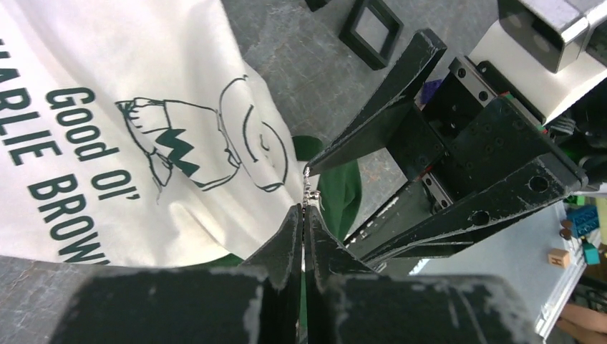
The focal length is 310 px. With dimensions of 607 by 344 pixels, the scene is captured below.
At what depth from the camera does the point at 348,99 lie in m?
0.384

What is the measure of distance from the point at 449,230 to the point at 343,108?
23.8cm

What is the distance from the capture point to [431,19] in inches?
17.96

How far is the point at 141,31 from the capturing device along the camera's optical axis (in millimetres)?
235

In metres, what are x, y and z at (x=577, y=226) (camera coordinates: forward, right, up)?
(0.730, 0.641, -0.126)

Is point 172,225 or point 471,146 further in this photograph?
point 172,225

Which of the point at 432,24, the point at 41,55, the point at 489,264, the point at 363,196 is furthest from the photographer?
the point at 489,264

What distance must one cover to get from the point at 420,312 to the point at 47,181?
29.3cm

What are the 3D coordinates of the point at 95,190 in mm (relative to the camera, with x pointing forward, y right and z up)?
(249, -173, -15)

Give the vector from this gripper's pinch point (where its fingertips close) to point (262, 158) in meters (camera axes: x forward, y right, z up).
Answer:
(0.064, -0.030, 0.028)

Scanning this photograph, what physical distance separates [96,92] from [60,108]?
3.1 centimetres

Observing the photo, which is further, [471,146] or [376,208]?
[376,208]

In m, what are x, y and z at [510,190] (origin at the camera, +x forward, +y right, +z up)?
(0.157, 0.104, -0.009)

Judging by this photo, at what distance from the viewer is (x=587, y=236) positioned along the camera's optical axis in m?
0.813

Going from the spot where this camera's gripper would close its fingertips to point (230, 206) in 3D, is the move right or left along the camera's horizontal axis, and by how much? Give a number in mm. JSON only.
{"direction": "left", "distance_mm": 58}

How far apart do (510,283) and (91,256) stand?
71.5cm

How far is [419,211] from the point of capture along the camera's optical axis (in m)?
0.465

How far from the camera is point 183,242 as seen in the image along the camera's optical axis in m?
0.250

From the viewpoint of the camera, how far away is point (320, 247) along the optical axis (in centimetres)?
9.2

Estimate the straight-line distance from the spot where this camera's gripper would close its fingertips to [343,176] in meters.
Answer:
0.204

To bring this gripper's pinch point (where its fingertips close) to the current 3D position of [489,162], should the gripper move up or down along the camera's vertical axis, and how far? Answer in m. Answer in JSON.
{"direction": "up", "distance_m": 0.025}

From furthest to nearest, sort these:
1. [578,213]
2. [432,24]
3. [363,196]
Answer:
[578,213], [432,24], [363,196]

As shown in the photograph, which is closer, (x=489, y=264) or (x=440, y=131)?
(x=440, y=131)

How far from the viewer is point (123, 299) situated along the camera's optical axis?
0.103 ft

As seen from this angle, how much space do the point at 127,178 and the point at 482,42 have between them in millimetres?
275

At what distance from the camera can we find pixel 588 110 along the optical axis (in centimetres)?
18.7

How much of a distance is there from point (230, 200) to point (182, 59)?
4.77 inches
